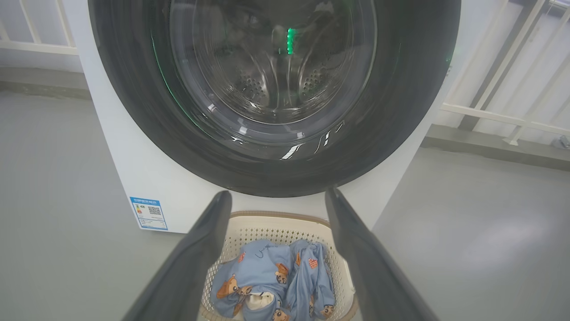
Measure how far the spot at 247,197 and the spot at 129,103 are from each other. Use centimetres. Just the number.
27.9
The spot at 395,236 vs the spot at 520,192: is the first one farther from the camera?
No
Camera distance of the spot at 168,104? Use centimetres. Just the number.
35.3
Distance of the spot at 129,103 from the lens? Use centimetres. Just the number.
34.3
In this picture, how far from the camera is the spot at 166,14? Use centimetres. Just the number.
29.8
